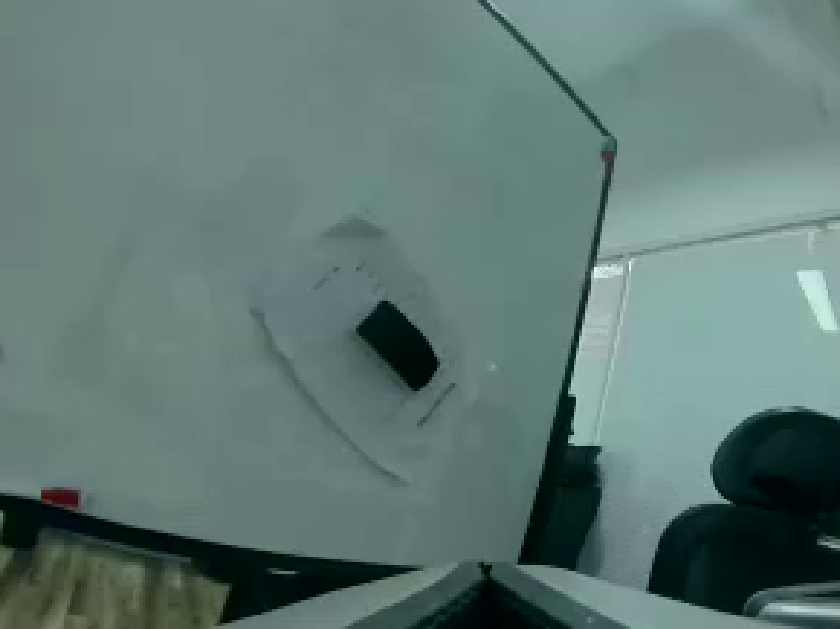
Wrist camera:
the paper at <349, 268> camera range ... 501 mm
